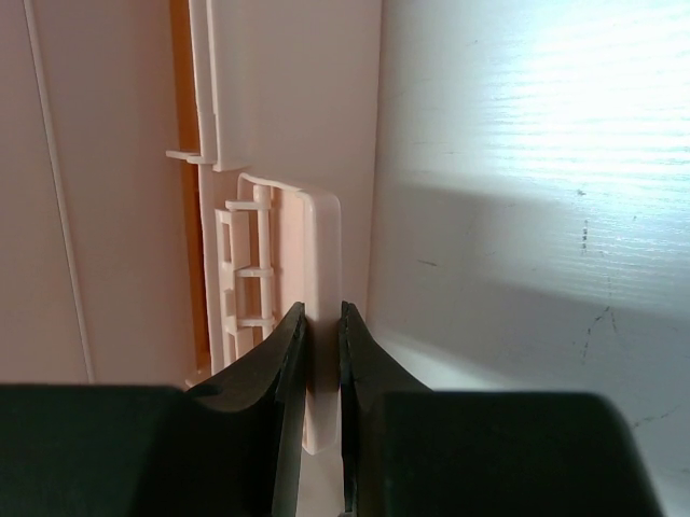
the latch at [320, 242] depth value (centimeters): 12.5
